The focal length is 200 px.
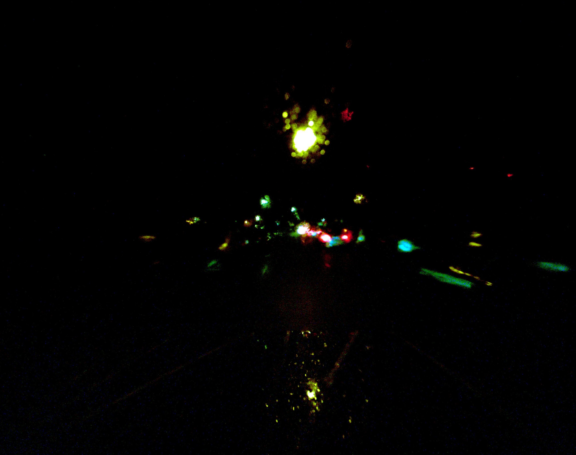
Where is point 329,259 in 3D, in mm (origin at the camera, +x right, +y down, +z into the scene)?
(1927, 1420, 9611)

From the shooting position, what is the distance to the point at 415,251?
9.72 meters

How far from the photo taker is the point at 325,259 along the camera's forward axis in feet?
31.6

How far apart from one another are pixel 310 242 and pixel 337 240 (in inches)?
265

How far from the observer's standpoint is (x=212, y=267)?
6.30 m

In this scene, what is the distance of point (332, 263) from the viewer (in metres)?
8.71

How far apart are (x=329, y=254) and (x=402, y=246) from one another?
3596 millimetres

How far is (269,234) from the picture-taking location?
18596mm

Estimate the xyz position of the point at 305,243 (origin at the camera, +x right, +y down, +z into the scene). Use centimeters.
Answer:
(152, 125, 1879)

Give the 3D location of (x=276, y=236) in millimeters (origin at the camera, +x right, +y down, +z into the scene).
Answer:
(-1991, 1009, 30994)

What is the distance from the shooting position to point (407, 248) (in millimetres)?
9731

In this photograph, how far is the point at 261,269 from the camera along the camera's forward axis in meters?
8.29

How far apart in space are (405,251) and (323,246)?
6.84 metres

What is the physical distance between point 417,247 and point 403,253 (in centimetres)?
74

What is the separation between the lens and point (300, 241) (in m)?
21.8

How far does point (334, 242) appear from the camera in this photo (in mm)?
12784
